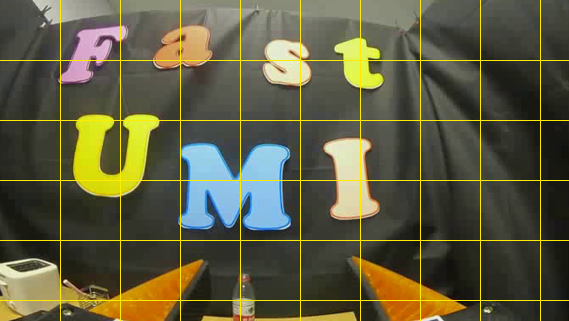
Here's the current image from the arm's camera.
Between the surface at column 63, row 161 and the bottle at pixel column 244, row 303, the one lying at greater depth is the surface at column 63, row 161.
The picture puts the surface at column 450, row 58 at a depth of 81.4 cm.
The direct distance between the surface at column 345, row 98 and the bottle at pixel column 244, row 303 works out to 82.7 cm.
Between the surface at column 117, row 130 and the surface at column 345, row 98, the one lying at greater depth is the surface at column 345, row 98.
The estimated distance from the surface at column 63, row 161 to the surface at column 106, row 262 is 42.7 cm.
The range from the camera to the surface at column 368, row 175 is 86.6 cm.
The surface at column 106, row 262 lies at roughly 70.6 cm from the camera.
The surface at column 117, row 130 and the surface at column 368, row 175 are 87.8 cm apart.
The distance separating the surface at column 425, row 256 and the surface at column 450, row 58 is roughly 80.6 cm.
